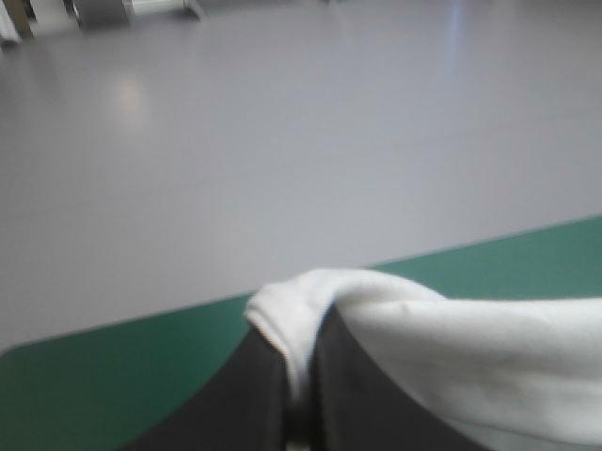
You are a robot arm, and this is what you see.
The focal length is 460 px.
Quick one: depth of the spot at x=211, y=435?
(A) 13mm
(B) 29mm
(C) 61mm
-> (C)
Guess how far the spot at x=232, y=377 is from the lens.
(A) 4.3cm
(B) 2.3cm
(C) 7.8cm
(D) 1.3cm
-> (C)
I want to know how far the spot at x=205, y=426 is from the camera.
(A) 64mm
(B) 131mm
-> (A)
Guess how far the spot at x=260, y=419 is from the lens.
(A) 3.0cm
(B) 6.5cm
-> (B)
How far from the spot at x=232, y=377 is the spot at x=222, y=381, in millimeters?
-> 2mm
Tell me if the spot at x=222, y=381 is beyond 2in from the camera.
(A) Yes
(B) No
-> (A)
